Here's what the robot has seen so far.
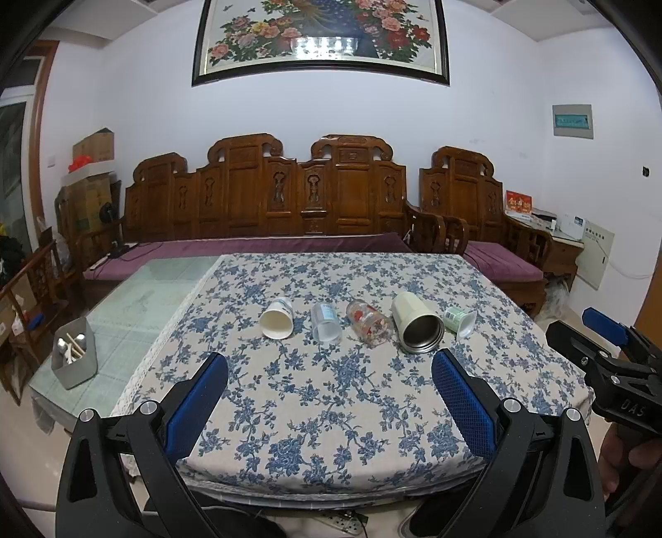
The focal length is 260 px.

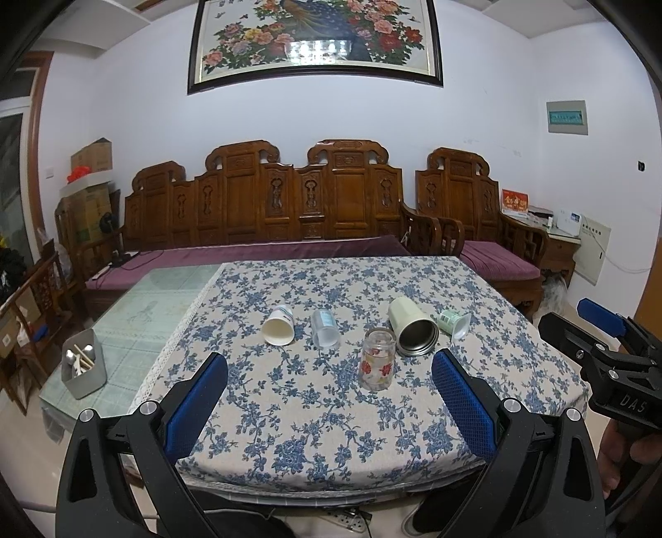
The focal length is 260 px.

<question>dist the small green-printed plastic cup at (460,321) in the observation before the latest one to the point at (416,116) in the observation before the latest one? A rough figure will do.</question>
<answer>Close to 5 feet.</answer>
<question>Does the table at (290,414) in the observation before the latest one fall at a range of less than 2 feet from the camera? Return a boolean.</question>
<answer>true</answer>
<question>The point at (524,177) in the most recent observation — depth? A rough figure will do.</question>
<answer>The camera is 5 feet from the point at (524,177) in the most recent observation.</answer>
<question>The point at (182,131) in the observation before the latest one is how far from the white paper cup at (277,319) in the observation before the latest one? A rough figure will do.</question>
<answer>roughly 6 feet</answer>
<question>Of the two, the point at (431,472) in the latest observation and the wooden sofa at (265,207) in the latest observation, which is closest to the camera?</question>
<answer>The point at (431,472) in the latest observation is nearer.</answer>
